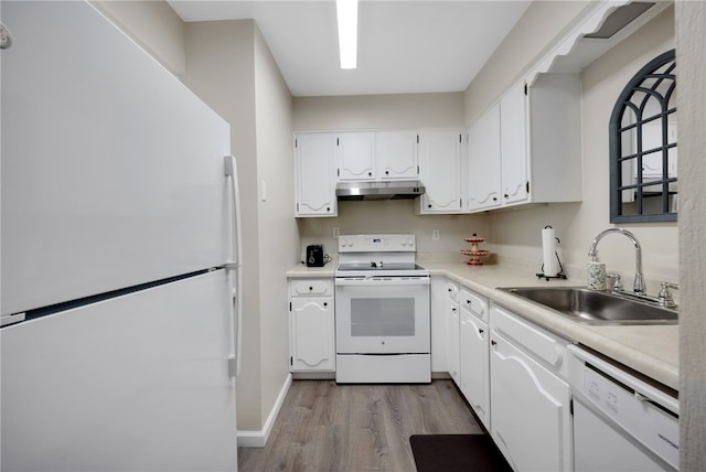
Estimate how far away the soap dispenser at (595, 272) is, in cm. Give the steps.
Edges: (596, 257), (598, 290)
Actual span ≈ 17.0 cm
Span in the image = sqrt((598 - 596)^2 + (290 - 257)^2) = 33 px
Focal length ≈ 300 px
Distance = focal length * actual span / span in the image = 300 * 17.0 / 33 = 154.5 cm
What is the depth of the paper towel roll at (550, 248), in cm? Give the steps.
Edges: (550, 225), (551, 276)
Actual span ≈ 32.6 cm
Span in the image = sqrt((551 - 550)^2 + (276 - 225)^2) = 51 px
Distance = focal length * actual span / span in the image = 300 * 32.6 / 51 = 191.8 cm
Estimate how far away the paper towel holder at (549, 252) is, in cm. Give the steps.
Edges: (548, 225), (551, 279)
Actual span ≈ 34.9 cm
Span in the image = sqrt((551 - 548)^2 + (279 - 225)^2) = 54 px
Distance = focal length * actual span / span in the image = 300 * 34.9 / 54 = 193.9 cm
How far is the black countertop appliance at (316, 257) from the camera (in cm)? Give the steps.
Edges: (315, 244), (315, 267)
Actual span ≈ 21.6 cm
Span in the image = 267 - 244 = 23 px
Distance = focal length * actual span / span in the image = 300 * 21.6 / 23 = 281.7 cm
